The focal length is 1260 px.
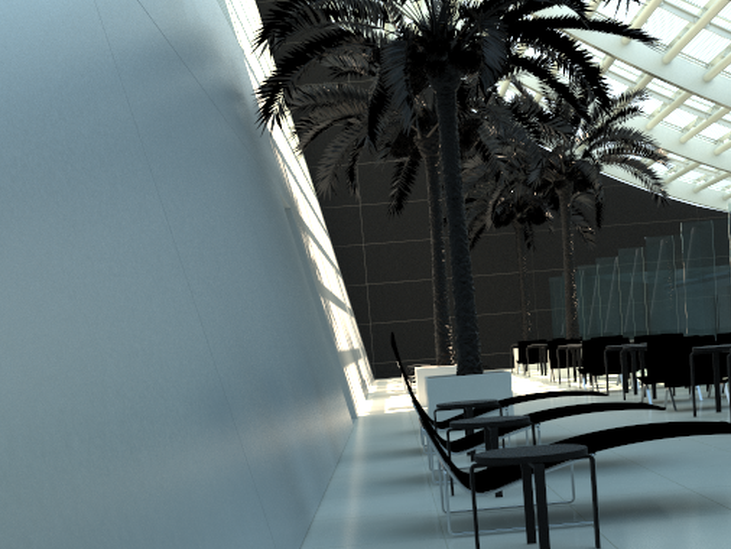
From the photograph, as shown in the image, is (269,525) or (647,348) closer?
(269,525)

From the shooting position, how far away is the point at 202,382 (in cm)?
546

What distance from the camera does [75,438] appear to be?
316 cm

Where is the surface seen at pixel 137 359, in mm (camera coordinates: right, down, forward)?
(-754, 287, 4260)

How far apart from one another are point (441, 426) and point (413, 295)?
27.9m

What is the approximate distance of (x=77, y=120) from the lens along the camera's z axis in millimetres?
4654

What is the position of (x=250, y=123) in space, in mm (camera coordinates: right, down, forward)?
(-1363, -1766, 15828)

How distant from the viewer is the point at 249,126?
50.3 feet

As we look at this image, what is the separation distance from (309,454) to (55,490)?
653cm

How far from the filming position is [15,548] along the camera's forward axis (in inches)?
96.4

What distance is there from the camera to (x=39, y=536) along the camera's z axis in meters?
2.62

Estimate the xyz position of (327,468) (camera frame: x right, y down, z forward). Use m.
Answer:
(-0.32, 1.62, 10.45)

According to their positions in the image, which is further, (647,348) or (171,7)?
(647,348)

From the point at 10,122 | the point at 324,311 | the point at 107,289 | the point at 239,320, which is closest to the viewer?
the point at 10,122

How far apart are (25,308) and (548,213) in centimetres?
3277

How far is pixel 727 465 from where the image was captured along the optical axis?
355 inches

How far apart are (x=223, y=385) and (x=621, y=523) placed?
2.36 metres

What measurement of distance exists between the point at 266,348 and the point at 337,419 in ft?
17.8

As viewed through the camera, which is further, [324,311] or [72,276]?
[324,311]

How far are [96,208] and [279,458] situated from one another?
10.4 ft

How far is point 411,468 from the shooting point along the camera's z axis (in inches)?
425

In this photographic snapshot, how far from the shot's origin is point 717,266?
66.4 feet

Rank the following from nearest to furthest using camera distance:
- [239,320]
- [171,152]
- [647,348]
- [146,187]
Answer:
[146,187], [171,152], [239,320], [647,348]
